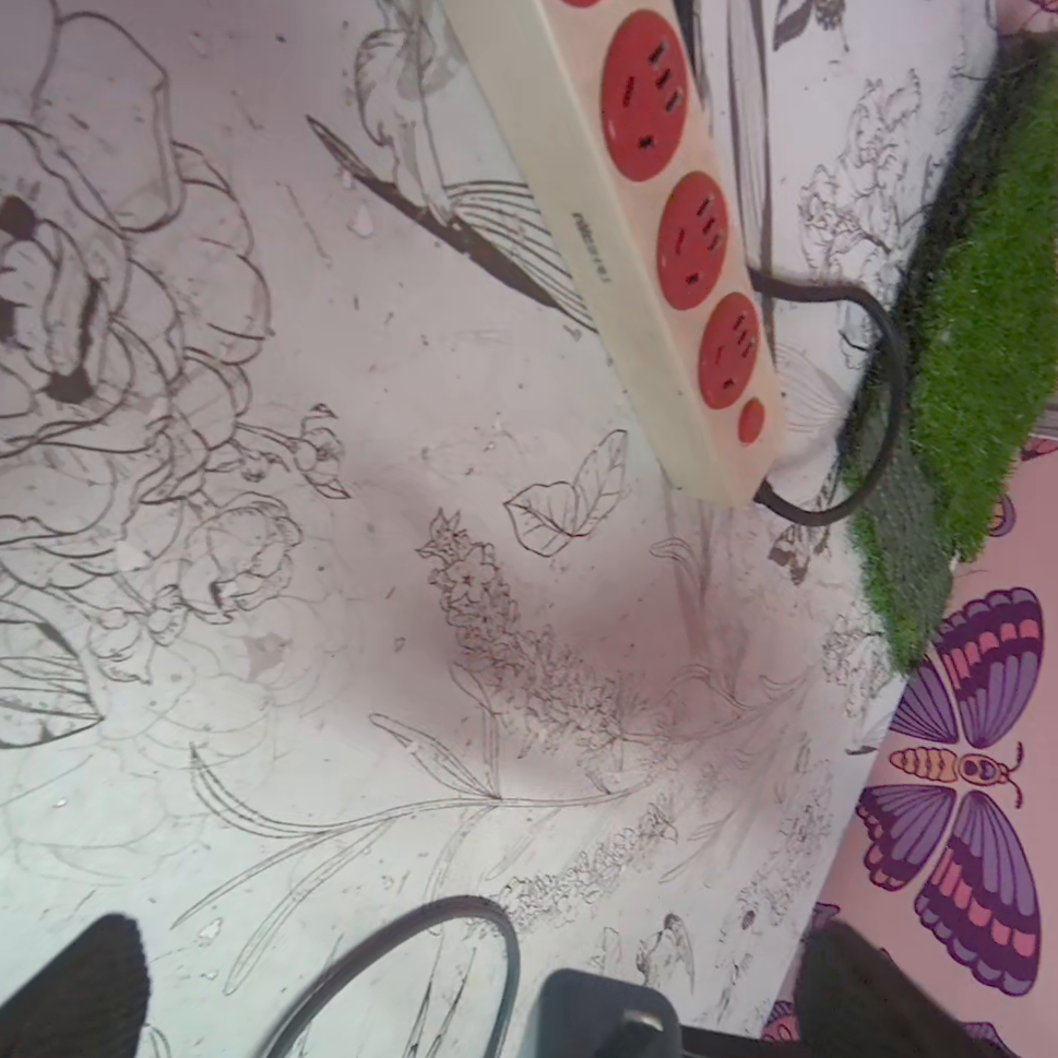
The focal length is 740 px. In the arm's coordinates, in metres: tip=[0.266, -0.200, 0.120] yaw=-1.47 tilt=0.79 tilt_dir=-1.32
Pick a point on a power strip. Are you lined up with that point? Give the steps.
Power strip: pixel (644, 186)
Going straight down, the gripper lands at: (140, 654)
Gap right in the image ≈ 0.140 m
Gap up in the image ≈ 0.095 m
Image right, in the arm's axes = (cos(yaw), sin(yaw)) = (cos(-1.47), sin(-1.47)) = (0.101, -0.995)
Image up, in the arm's axes = (-sin(yaw), cos(yaw)) = (0.995, 0.101)
Move = gap right × image right + gap up × image up = 0.140 × (0.101, -0.995) + 0.095 × (0.995, 0.101) = (0.109, -0.130) m
Goal = tip + move = (0.266, -0.200) + (0.109, -0.130) = (0.375, -0.330) m
Length of the move = √(0.109² + (-0.130)²) = 0.170 m
Lined up (within 0.02 m)? 0.170 ≥ 0.02, so no
